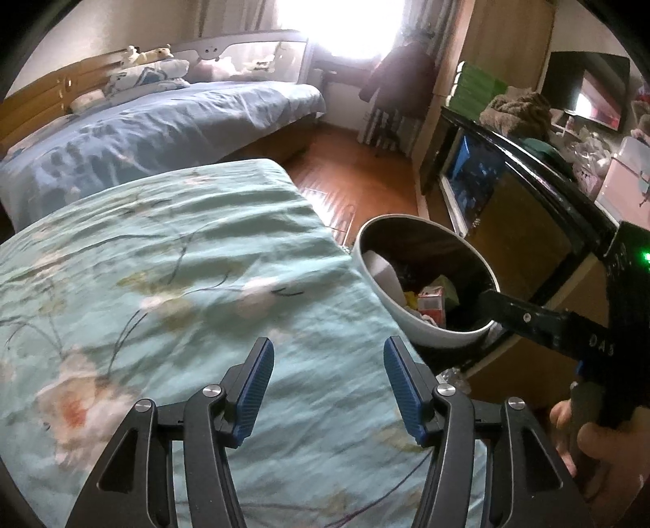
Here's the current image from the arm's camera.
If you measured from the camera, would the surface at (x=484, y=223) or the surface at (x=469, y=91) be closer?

the surface at (x=484, y=223)

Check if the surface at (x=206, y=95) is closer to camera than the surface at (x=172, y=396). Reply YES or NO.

NO

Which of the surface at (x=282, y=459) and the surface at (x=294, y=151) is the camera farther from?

the surface at (x=294, y=151)

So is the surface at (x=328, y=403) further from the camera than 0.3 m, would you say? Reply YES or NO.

NO

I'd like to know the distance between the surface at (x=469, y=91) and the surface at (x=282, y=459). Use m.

1.650 m

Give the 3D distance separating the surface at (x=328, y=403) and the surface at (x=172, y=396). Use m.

0.098 m

